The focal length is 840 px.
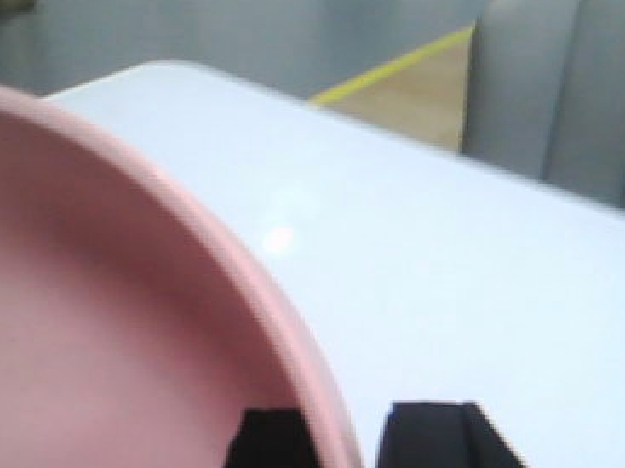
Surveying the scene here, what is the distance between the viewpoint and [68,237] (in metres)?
0.151

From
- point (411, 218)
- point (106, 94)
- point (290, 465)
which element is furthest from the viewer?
point (106, 94)

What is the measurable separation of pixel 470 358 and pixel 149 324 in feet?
1.280

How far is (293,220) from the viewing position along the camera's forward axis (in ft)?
2.101

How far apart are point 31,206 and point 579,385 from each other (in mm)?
426

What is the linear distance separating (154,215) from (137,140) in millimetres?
615

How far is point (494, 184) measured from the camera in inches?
27.84

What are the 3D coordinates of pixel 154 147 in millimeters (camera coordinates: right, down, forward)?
(-135, -74, 722)

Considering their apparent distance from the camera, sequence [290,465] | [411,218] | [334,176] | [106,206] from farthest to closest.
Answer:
[334,176]
[411,218]
[106,206]
[290,465]

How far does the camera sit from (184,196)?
4.31 inches

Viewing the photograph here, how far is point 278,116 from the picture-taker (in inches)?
31.10

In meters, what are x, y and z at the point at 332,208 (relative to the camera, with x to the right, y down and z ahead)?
(0.016, -0.020, 0.658)

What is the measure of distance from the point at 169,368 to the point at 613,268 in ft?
1.706

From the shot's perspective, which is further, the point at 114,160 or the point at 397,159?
the point at 397,159

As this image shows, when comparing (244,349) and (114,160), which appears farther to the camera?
(244,349)

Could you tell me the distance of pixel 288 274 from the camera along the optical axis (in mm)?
581

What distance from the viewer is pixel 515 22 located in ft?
3.586

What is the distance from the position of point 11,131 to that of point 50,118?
0.037 ft

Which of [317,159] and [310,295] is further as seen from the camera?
[317,159]

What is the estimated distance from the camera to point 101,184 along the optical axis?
136 mm

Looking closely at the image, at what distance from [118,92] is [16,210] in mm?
685

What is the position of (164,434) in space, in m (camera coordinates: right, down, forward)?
(-0.028, 0.038, 0.158)

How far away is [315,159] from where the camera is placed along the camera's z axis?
0.724m
